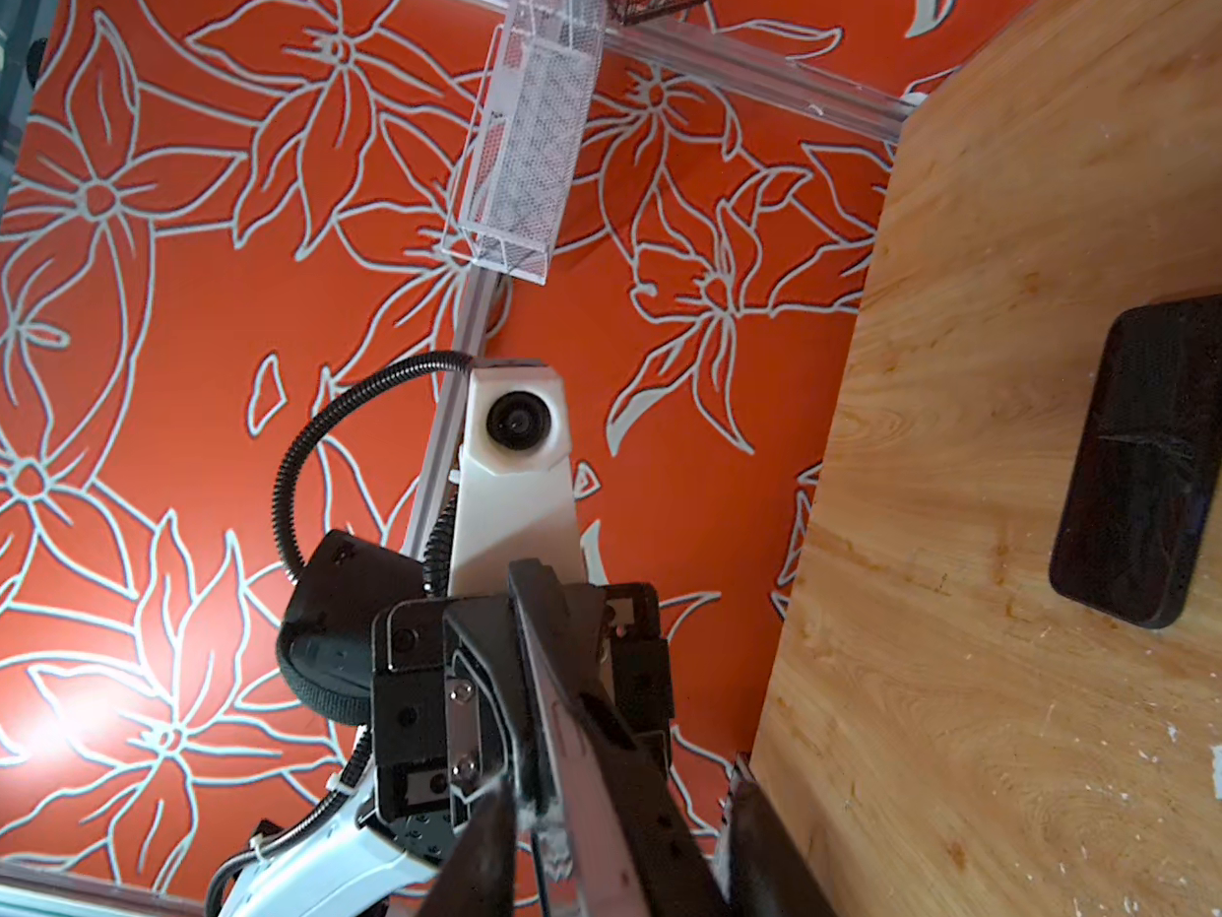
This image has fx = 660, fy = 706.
What's the z-distance of the small phone from the camera in meters?
0.32 m.

the small phone how wide
In meters, please.
0.07 m.

